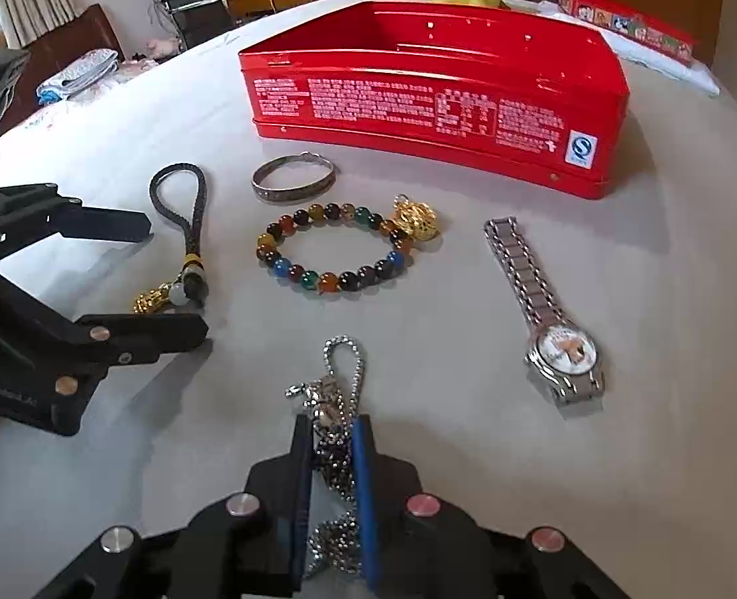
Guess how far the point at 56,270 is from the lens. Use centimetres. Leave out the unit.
19.8
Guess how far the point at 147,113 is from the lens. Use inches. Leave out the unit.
14.1
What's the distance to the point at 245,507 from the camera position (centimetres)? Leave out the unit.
6.9
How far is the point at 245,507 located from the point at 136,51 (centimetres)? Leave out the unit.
317.6
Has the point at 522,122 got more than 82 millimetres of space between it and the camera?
yes
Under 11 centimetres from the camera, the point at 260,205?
no
